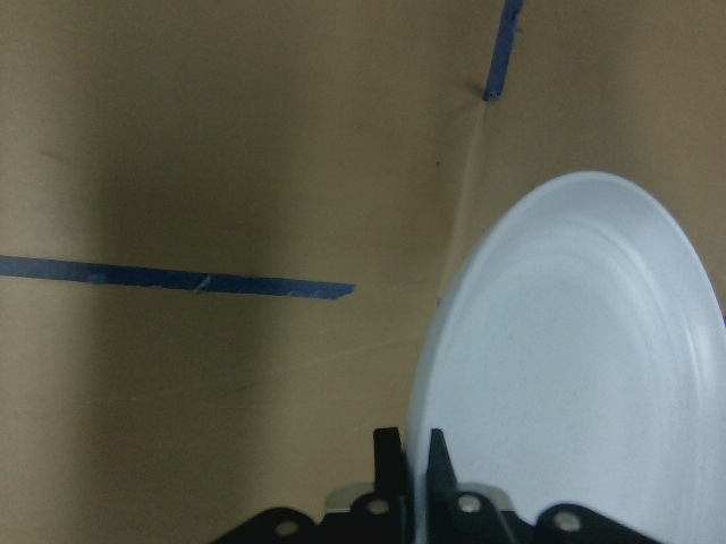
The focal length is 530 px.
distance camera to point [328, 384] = 30.4cm
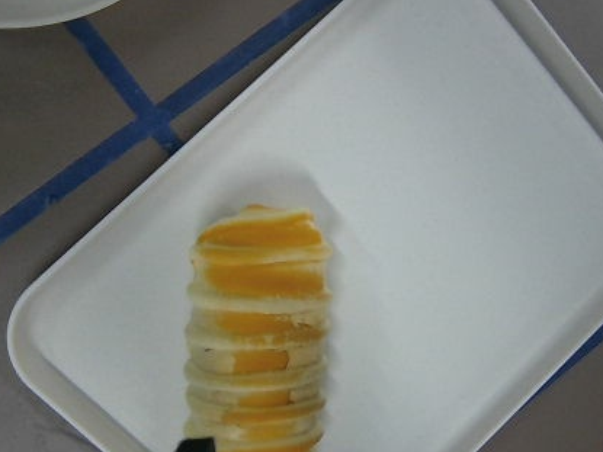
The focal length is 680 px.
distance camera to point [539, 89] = 34.4cm
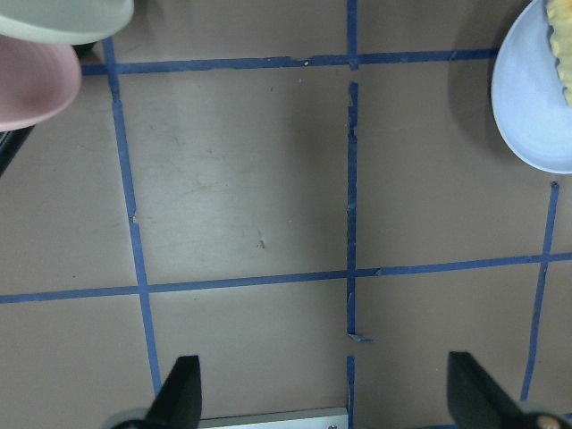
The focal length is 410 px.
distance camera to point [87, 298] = 47.2cm
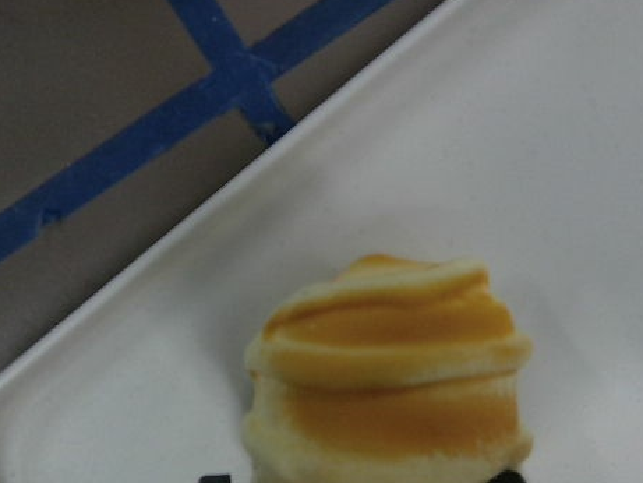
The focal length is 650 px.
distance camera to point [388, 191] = 16.6cm
